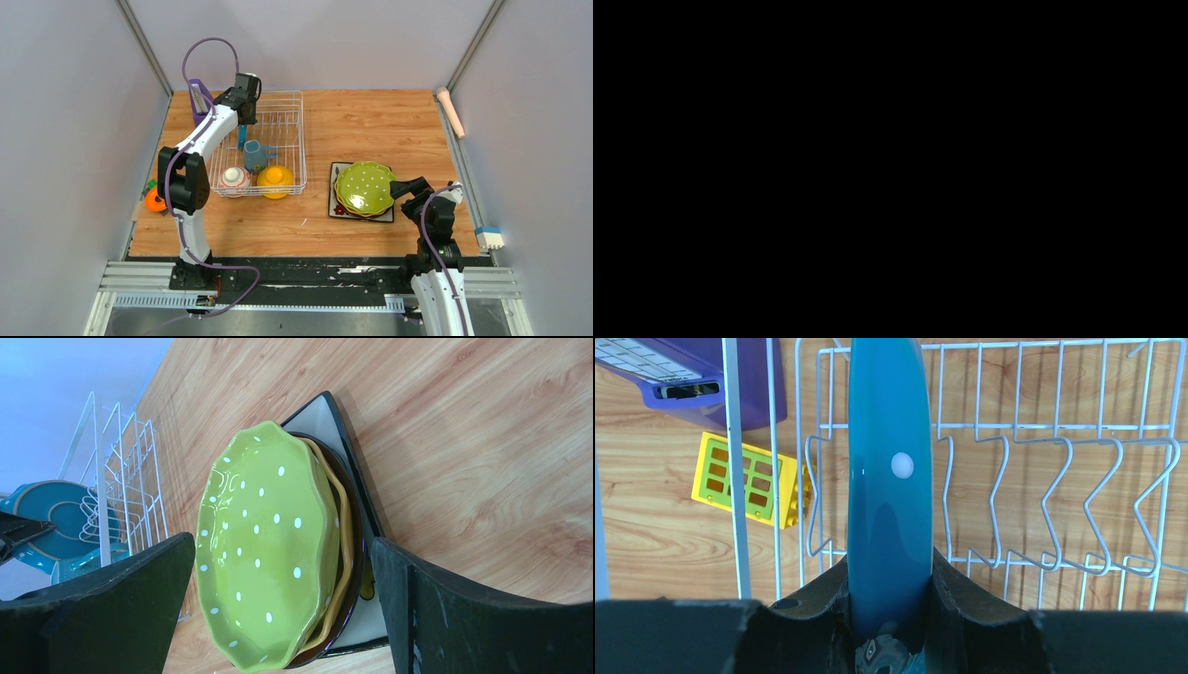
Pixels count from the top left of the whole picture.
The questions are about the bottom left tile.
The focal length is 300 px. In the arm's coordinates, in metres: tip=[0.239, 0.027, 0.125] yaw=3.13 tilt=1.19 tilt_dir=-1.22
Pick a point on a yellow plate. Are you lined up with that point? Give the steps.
Yellow plate: pixel (345, 520)
Where the gripper would land if lowered vertically: (327, 543)
Error right in the picture ≈ -0.002 m
Error up in the picture ≈ 0.016 m
Picture right, in the arm's axes = (cos(yaw), sin(yaw)) = (cos(3.13), sin(3.13)) = (-1.000, 0.012)
Picture up, in the arm's axes = (-sin(yaw), cos(yaw)) = (-0.012, -1.000)
Move = error right × picture right + error up × picture up = -0.002 × (-1.000, 0.012) + 0.016 × (-0.012, -1.000) = (0.002, -0.016) m
Goal = tip + move = (0.239, 0.027) + (0.002, -0.016) = (0.241, 0.011) m
Distance to move = √(0.002² + (-0.016)²) = 0.016 m
Lined up (within 0.02 m)? 0.016 < 0.02, so yes
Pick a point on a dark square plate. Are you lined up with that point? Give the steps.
Dark square plate: pixel (329, 418)
Where the gripper would land if lowered vertically: (327, 543)
Error right in the picture ≈ -0.036 m
Error up in the picture ≈ 0.110 m
Picture right, in the arm's axes = (cos(yaw), sin(yaw)) = (cos(3.13), sin(3.13)) = (-1.000, 0.012)
Picture up, in the arm's axes = (-sin(yaw), cos(yaw)) = (-0.012, -1.000)
Move = error right × picture right + error up × picture up = -0.036 × (-1.000, 0.012) + 0.110 × (-0.012, -1.000) = (0.035, -0.110) m
Goal = tip + move = (0.239, 0.027) + (0.035, -0.110) = (0.274, -0.083) m
Distance to move = √(0.035² + (-0.110)²) = 0.115 m
Lined up (within 0.02 m)? 0.115 ≥ 0.02, so no
